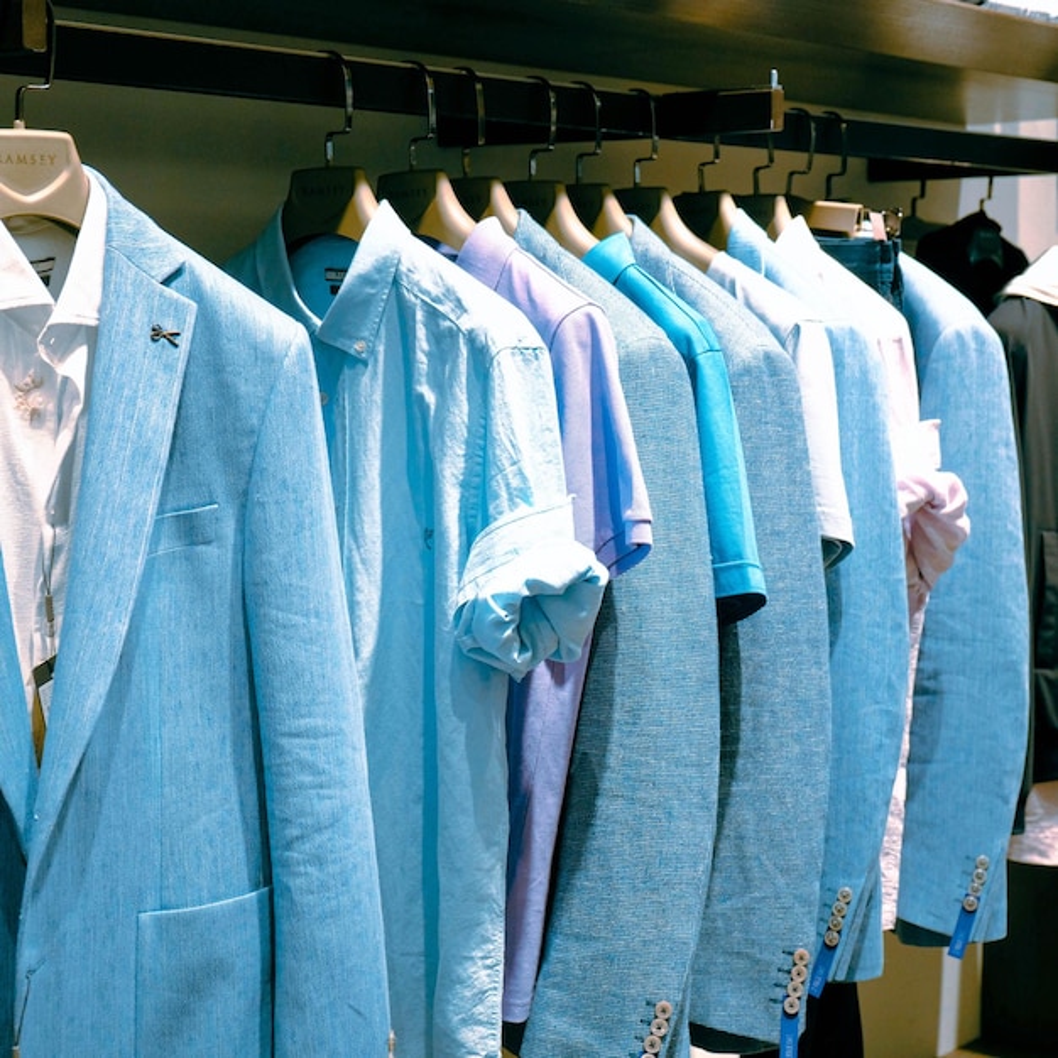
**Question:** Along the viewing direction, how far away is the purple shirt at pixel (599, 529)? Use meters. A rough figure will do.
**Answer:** 2.0

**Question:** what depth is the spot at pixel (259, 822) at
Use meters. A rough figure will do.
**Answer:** 1.9

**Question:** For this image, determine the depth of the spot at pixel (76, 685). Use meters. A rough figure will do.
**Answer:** 1.8

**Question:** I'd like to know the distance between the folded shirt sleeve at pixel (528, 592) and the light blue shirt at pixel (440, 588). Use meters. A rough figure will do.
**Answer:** 0.1

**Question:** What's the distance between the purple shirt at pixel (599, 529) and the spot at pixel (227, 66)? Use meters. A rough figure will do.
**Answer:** 0.5

